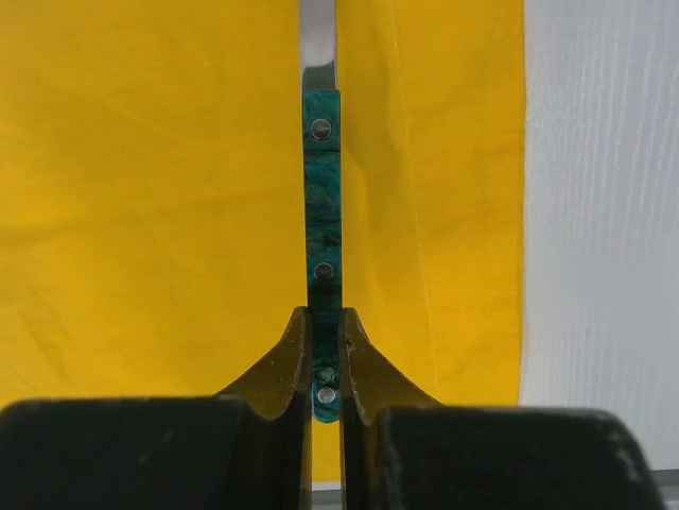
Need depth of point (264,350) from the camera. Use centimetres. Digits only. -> 20.9
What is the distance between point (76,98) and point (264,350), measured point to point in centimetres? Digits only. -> 13.4
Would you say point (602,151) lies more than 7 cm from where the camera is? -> yes
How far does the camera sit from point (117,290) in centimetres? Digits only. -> 19.6
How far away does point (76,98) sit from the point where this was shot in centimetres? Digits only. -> 15.6
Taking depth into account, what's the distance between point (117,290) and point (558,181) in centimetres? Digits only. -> 20.1
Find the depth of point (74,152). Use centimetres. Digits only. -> 16.6
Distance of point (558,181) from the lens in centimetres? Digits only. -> 16.4
